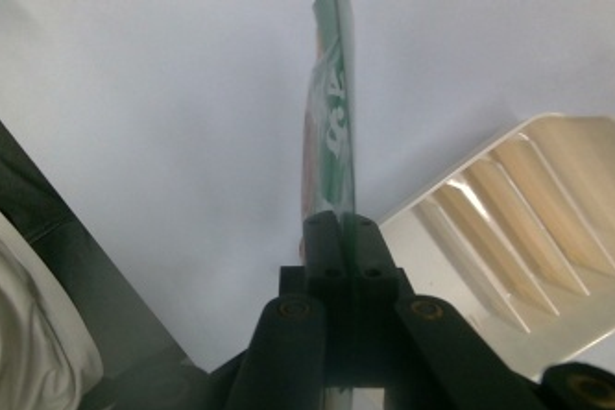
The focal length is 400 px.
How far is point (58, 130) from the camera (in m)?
0.353
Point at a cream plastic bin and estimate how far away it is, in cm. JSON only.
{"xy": [545, 239], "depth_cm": 30.8}
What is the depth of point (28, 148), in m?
0.360
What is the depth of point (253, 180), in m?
0.349
